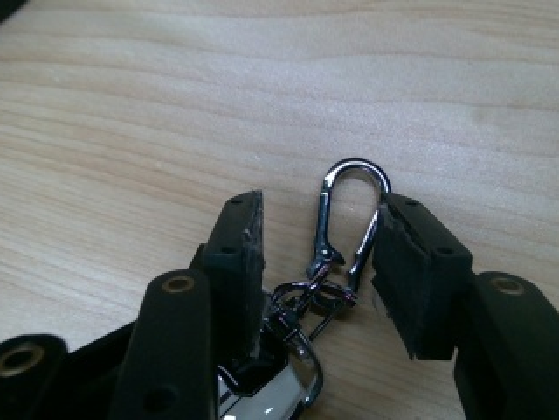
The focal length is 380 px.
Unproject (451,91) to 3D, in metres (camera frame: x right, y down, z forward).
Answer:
(0.056, -0.038, 0.121)

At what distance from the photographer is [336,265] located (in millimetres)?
114

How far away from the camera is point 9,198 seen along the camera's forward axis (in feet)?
0.417

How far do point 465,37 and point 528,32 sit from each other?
2.1 centimetres

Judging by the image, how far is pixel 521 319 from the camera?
5.9 cm

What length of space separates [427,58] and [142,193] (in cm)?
10.3

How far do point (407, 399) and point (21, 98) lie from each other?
15.8 cm

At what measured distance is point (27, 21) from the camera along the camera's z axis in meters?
0.135

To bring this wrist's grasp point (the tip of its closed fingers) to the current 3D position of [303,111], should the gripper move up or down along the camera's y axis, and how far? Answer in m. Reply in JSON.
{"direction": "up", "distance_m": 0.039}

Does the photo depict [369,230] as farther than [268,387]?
Yes

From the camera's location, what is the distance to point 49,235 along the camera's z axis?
12.5cm

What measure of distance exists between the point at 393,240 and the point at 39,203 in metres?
0.113

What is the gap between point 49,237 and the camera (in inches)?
4.90

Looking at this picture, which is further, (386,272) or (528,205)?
(528,205)

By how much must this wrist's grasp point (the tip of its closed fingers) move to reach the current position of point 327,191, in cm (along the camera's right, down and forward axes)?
(0.3, -1.2, 0.4)

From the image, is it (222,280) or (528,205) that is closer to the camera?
(222,280)

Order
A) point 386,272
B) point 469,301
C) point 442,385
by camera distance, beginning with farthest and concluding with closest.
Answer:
point 442,385 → point 386,272 → point 469,301

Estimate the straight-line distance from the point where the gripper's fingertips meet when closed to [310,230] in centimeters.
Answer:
0.7

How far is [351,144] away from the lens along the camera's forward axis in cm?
12.1

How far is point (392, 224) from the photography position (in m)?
0.086

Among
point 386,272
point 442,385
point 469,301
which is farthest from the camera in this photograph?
point 442,385

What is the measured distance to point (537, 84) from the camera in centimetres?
11.9

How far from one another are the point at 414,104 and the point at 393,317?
0.234ft

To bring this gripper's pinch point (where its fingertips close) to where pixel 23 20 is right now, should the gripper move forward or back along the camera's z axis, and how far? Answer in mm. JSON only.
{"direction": "forward", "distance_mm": 23}

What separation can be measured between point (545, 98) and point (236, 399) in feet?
0.417

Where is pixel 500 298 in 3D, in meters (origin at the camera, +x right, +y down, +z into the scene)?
(0.038, 0.015, 0.065)

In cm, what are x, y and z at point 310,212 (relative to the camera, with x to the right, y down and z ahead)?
(1.0, 0.1, 11.9)
